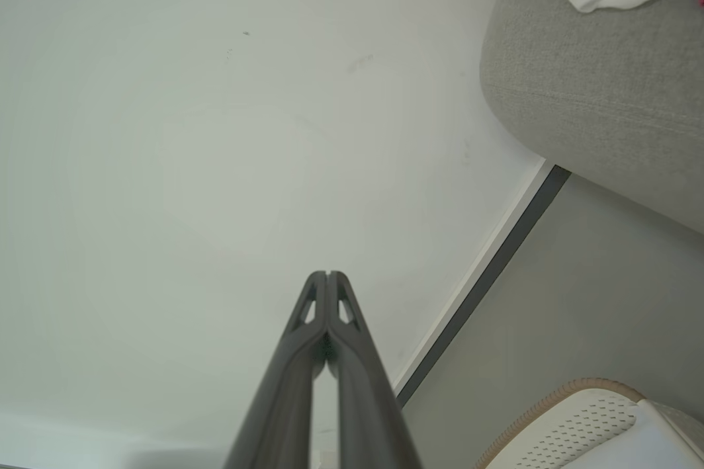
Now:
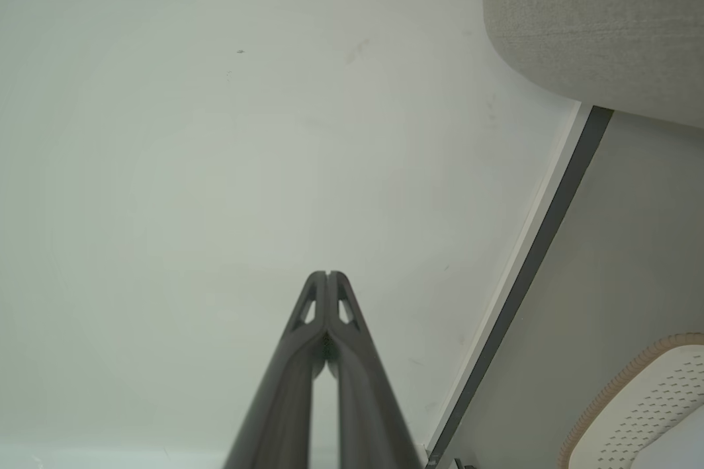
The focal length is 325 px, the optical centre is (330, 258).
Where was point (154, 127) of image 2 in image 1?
[138, 84]
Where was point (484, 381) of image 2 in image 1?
[414, 397]
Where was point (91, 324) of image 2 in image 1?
[21, 276]
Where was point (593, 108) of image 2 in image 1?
[554, 167]
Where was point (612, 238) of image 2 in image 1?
[548, 285]
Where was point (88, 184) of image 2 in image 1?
[51, 126]
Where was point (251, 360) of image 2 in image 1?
[190, 343]
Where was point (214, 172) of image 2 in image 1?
[191, 145]
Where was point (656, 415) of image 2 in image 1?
[559, 447]
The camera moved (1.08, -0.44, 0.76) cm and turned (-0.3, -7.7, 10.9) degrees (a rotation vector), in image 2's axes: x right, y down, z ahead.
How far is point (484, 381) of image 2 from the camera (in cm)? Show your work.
Match in image 1: (414, 397)
Lens distortion: small
Corrected for the turn = (414, 397) rotated by (0.3, 7.7, -10.9) degrees = (489, 379)
Shift in x = 489 - 484 = 5 px, too small to triangulate
Estimated depth ≈ 82.4 cm
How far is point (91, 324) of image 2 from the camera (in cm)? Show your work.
Match in image 1: (21, 276)
Lens distortion: too large to triangulate
Estimated depth ≈ 67.1 cm
